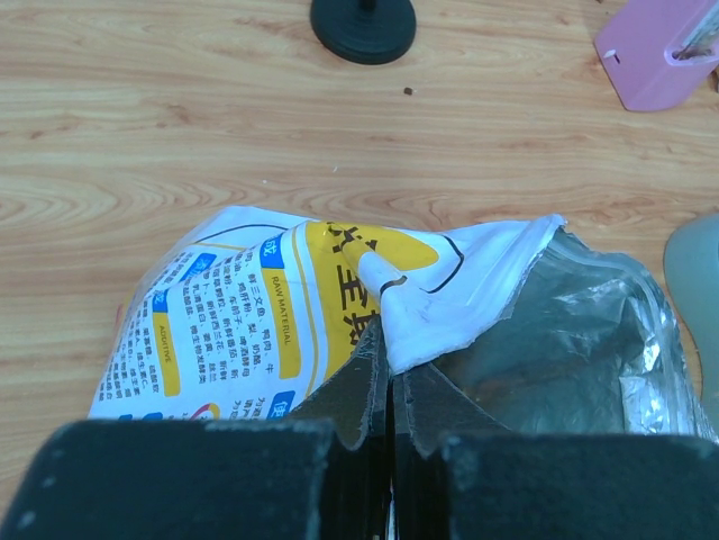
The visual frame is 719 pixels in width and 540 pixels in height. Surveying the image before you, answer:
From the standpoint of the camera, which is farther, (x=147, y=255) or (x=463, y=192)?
(x=463, y=192)

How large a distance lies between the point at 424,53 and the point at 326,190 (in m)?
0.20

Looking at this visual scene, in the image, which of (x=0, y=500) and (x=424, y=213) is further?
(x=424, y=213)

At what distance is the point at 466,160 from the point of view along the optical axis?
1.550 ft

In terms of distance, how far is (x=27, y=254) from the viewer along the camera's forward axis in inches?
15.24

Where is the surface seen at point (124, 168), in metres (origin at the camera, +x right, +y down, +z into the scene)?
(-0.196, -0.085, 0.421)

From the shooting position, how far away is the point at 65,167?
41.4 centimetres

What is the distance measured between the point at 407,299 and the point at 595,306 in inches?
3.03

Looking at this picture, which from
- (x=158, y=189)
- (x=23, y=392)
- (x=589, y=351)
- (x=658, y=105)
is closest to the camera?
(x=589, y=351)

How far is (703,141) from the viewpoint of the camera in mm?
529

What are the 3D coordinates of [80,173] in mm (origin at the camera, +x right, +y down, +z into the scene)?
(-228, -79, 414)

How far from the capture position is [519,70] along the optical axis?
1.710 ft

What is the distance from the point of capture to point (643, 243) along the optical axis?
471 mm

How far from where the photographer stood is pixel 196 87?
17.94 inches

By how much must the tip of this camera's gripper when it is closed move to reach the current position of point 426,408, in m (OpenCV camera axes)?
(0.002, 0.006, -0.062)

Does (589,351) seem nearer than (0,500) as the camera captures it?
Yes

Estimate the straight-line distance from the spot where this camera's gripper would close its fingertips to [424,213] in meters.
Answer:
0.31

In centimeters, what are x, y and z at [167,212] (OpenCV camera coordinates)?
(-15.8, -4.8, 41.4)

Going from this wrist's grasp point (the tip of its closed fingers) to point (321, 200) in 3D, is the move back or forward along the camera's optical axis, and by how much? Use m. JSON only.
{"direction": "forward", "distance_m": 0.288}

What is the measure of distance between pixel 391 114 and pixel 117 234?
26.8 cm

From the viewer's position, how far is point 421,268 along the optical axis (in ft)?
0.52

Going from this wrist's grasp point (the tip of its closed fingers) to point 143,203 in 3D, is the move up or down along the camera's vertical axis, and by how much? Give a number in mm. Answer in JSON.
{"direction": "up", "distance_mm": 74}

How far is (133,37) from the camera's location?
18.24 inches

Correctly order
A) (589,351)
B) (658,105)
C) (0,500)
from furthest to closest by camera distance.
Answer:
(658,105) > (0,500) > (589,351)

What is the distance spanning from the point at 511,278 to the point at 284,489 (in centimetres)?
12.7

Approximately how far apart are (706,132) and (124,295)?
0.63m

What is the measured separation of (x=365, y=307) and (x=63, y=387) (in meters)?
0.30
